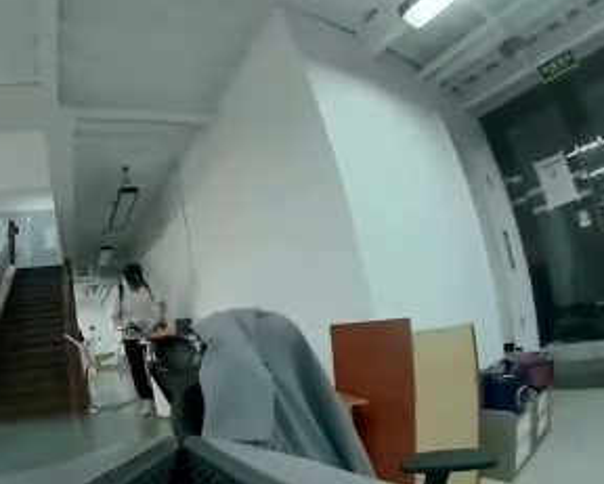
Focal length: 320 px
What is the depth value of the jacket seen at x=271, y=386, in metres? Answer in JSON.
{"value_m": 0.54}
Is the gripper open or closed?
It's unclear from this view.
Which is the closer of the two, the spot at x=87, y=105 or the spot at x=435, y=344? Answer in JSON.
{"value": "spot at x=435, y=344"}
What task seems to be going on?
No clear task can be made out.
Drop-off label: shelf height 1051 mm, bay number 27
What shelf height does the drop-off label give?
The label gives a shelf height of 1051 mm.
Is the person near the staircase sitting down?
No, they're standing.
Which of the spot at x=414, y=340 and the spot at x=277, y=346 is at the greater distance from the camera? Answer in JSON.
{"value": "spot at x=414, y=340"}
